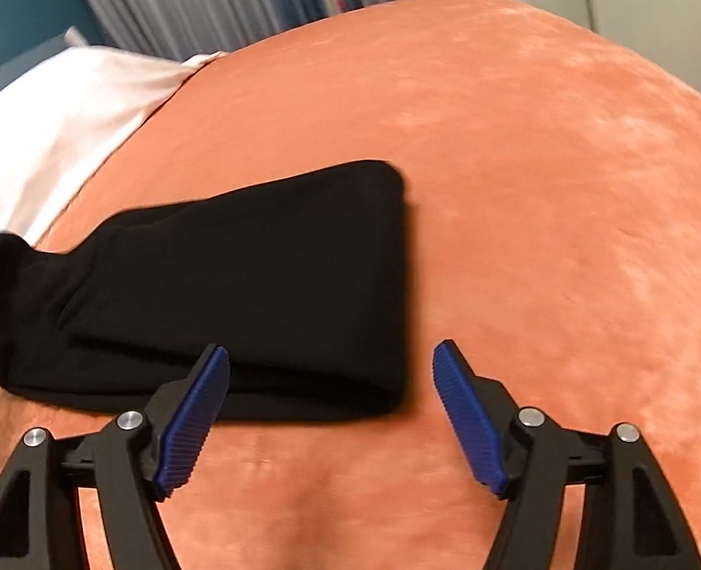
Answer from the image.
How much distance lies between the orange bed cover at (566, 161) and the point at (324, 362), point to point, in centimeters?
The distance is about 25.3 cm.
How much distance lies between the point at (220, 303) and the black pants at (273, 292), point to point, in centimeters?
The distance is about 3.7 cm.
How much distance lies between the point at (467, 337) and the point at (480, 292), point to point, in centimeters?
The distance is about 3.2 cm.
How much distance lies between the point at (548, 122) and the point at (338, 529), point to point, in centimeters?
The distance is about 37.0 cm.
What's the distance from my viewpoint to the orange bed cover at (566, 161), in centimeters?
It's about 25.2 cm away.
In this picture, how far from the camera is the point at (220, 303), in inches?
8.4 in.
